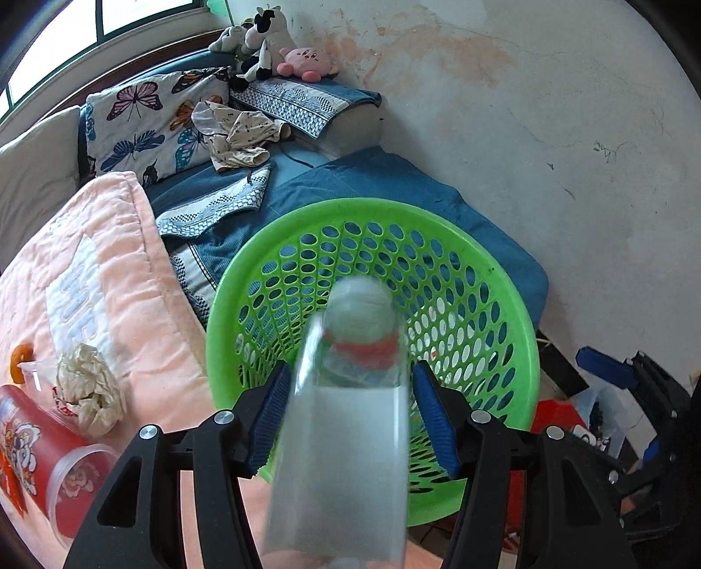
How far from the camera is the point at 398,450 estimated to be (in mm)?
94

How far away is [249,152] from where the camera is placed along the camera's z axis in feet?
2.329

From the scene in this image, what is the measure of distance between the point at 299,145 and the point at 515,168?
677 millimetres

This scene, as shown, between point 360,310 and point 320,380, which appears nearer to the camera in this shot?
point 320,380

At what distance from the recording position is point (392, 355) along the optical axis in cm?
11.4

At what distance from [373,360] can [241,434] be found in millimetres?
61

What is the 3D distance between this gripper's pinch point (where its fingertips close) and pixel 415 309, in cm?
22.5

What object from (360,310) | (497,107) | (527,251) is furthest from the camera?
(527,251)

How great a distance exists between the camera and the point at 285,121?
732 millimetres

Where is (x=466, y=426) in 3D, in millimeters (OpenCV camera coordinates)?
(37, 41, 73)

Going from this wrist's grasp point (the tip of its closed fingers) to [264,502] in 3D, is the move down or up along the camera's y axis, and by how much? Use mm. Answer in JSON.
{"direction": "down", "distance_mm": 89}

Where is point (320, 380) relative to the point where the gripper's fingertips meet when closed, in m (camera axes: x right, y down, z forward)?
(-0.011, -0.002, -0.026)

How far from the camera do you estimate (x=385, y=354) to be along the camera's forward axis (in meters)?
0.113

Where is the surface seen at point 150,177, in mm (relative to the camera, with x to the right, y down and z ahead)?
(-653, -395, 640)

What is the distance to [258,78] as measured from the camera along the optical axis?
71.1 centimetres

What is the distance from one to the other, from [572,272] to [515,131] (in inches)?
17.19

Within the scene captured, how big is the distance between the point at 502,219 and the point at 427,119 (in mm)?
376

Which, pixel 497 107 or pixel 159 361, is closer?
pixel 159 361

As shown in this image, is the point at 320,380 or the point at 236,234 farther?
the point at 236,234

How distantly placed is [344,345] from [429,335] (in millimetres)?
257

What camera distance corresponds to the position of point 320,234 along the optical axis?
0.241 meters

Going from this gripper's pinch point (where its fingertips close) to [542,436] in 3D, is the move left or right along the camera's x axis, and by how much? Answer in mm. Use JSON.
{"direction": "right", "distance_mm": 61}

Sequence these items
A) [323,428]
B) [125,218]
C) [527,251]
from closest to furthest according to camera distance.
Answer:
[323,428] → [125,218] → [527,251]

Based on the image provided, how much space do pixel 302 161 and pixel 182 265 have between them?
471 millimetres

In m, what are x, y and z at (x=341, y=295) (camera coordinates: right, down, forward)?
(-0.004, -0.001, 0.136)

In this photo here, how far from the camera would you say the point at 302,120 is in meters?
0.695

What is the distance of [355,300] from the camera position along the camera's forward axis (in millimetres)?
132
